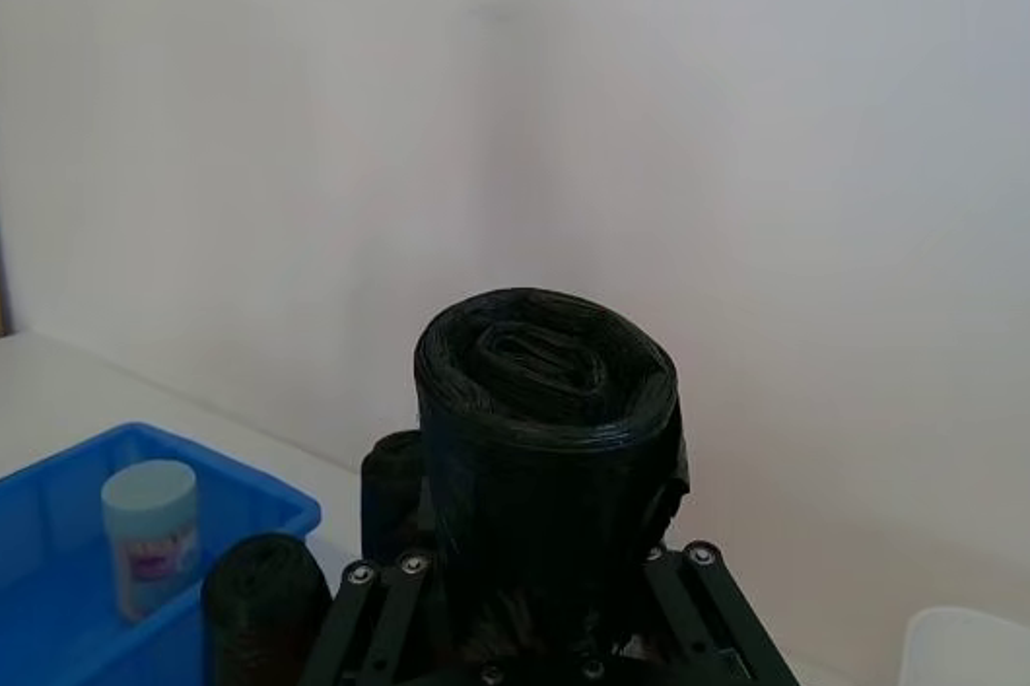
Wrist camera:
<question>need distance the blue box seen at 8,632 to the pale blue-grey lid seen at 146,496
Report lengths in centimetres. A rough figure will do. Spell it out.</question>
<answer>eleven centimetres</answer>
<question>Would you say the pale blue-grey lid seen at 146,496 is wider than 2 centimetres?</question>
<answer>yes</answer>
